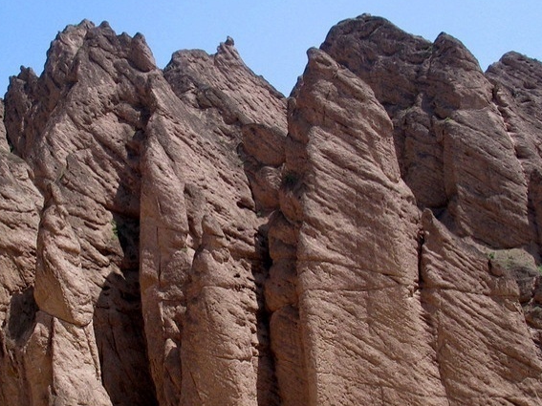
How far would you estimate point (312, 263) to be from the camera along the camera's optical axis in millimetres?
38600

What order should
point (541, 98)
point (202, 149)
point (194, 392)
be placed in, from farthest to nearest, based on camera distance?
point (541, 98), point (202, 149), point (194, 392)

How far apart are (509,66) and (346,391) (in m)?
25.3

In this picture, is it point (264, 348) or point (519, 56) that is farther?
point (519, 56)

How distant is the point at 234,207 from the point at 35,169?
8.71 m

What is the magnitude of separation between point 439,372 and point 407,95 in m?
16.9

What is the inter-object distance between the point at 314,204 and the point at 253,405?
823 cm

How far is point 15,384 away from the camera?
35411 millimetres

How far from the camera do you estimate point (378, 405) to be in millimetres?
36603

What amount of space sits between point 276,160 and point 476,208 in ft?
29.4

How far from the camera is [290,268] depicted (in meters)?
39.8

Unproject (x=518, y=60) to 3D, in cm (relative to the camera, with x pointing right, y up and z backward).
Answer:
(1300, 750, -5543)

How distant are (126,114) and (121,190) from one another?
4.56 meters

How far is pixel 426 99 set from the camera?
160 ft

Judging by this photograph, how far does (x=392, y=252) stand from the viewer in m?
38.7

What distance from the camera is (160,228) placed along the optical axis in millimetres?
40230

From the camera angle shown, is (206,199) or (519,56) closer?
(206,199)

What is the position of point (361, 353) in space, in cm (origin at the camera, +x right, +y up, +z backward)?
(328, -547, -3729)

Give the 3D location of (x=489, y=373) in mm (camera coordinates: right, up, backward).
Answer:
(7883, -6191, -37601)

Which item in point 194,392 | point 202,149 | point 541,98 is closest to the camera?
point 194,392

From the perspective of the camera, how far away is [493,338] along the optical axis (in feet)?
125

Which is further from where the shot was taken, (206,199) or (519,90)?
(519,90)

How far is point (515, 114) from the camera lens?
4858 cm
